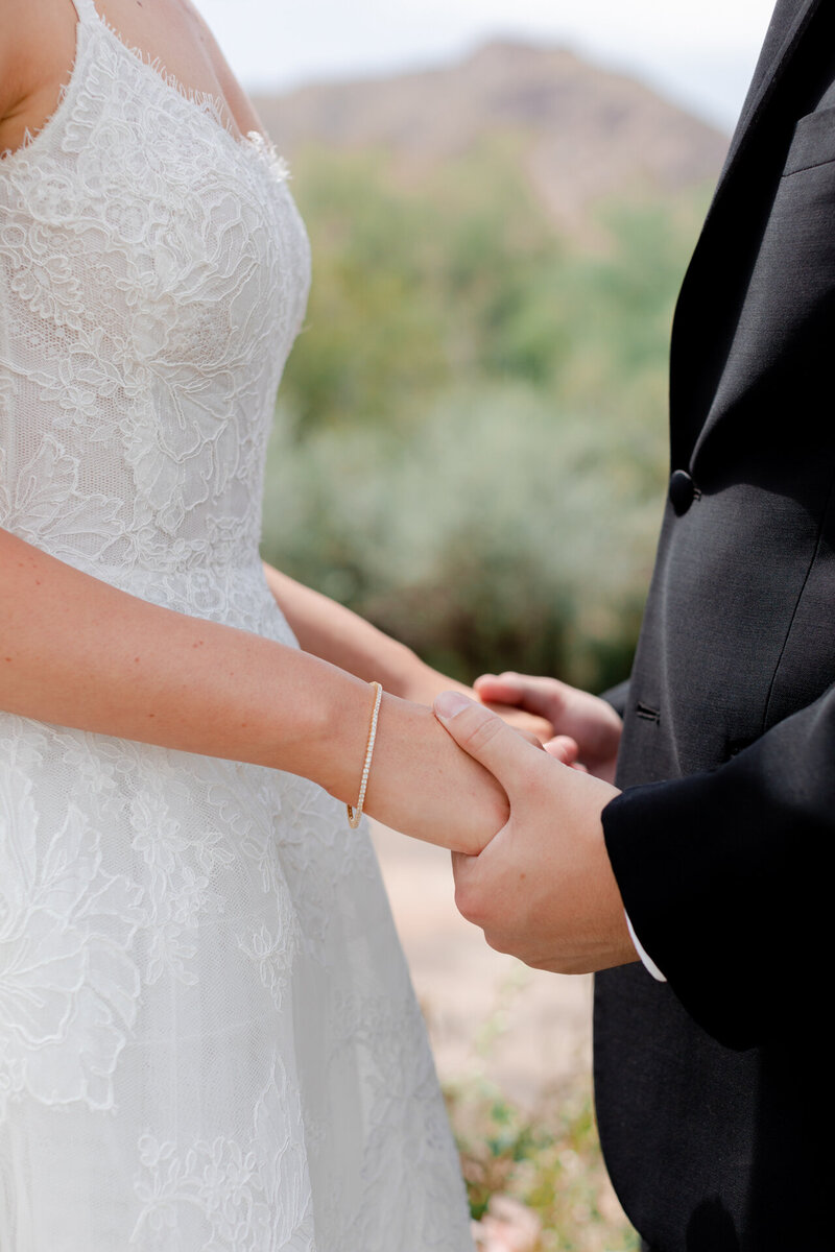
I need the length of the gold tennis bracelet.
around 2.4in
